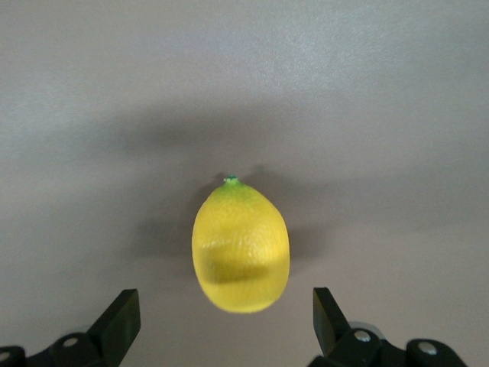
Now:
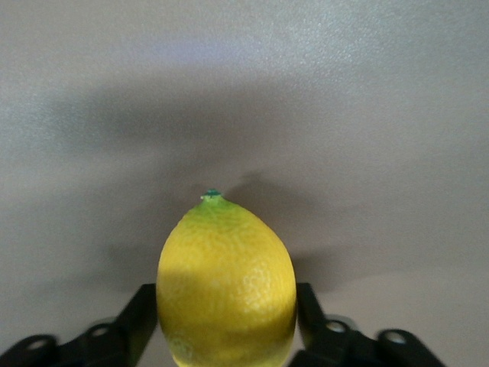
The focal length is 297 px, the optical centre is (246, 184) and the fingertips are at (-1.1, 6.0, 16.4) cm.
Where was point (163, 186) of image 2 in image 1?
[194, 176]
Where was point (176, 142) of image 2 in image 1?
[204, 143]
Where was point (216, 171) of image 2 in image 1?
[232, 164]
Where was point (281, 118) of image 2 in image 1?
[280, 127]
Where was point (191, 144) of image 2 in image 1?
[215, 144]
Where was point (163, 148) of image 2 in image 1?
[194, 148]
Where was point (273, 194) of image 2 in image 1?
[274, 181]
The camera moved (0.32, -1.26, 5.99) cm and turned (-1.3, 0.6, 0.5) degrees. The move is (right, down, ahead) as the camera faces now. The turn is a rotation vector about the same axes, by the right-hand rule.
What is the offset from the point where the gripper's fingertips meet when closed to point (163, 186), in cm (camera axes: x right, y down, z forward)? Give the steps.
In image 1: (194, 176)
Lens distortion: small
Corrected for the turn = (194, 176) rotated by (1.3, -0.6, -0.5) degrees = (191, 170)
Disparity in x = 191 - 163 = 28 px
Pixels from centre = 191 - 246 = -55 px
Depth = (focal length · move right - pixels from centre · move ahead) / disparity = (297 · 0.32 - (-55) · 5.99) / 28 = (95.04 - (-329.45)) / 28 = 424.49 / 28 = 15.2 cm
Right of the camera = (x - centre x) · depth / focal length = (163 - 246) · 15.2 / 297 = -4.2 cm
Down from the camera = (y - centre y) · depth / focal length = (186 - 184) · 15.2 / 297 = 0.1 cm
From the fingertips = (right, down, depth) - fingertips = (-4.2, 0.1, 15.2) - (-1.1, 6.0, 16.4) = (-3.1, -5.9, -1.2) cm
Between the fingers? no
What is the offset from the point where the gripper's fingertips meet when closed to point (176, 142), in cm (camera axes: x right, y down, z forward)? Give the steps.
In image 1: (204, 143)
Lens distortion: small
Corrected for the turn = (204, 143) rotated by (1.3, -0.6, -0.5) degrees = (200, 136)
Disparity in x = 200 - 176 = 24 px
Pixels from centre = 200 - 246 = -46 px
Depth = (focal length · move right - pixels from centre · move ahead) / disparity = (297 · 0.32 - (-46) · 5.99) / 24 = (95.04 - (-275.54)) / 24 = 370.58 / 24 = 15.4 cm
Right of the camera = (x - centre x) · depth / focal length = (176 - 246) · 15.4 / 297 = -3.6 cm
Down from the camera = (y - centre y) · depth / focal length = (142 - 184) · 15.4 / 297 = -2.2 cm
From the fingertips = (right, down, depth) - fingertips = (-3.6, -2.2, 15.4) - (-1.1, 6.0, 16.4) = (-2.5, -8.2, -1.0) cm
Between the fingers? no
